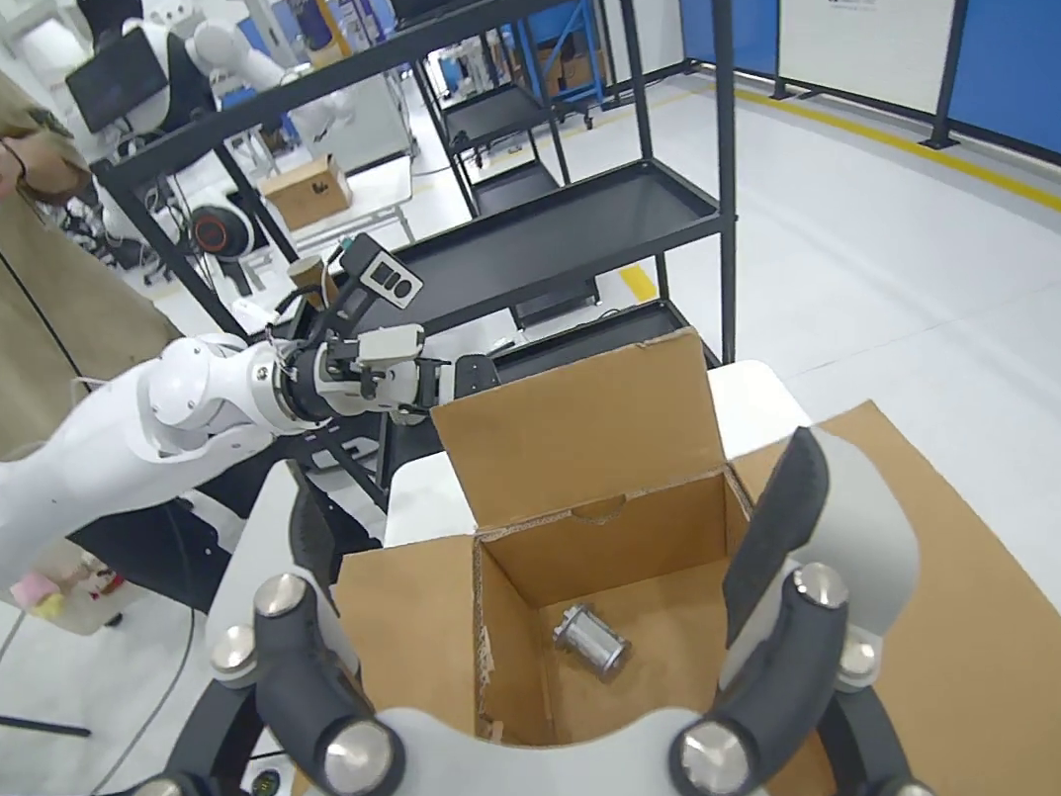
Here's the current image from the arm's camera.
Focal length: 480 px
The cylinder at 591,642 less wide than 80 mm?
yes

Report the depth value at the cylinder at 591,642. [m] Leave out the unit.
0.444

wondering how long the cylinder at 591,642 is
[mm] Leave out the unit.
70

